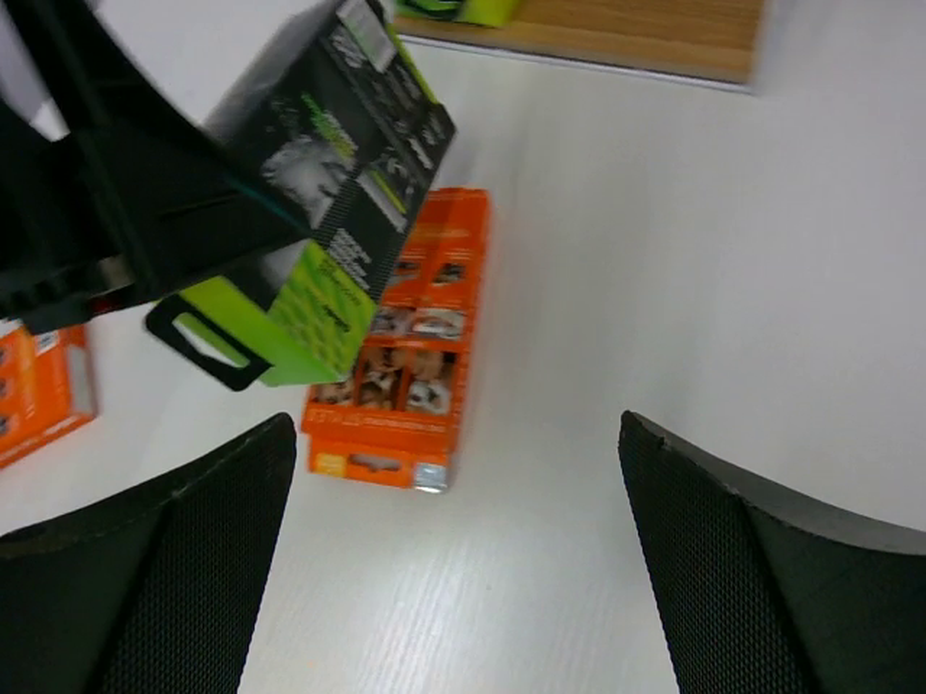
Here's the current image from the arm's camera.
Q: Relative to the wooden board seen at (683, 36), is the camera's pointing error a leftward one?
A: yes
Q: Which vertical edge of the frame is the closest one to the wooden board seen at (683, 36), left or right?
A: right
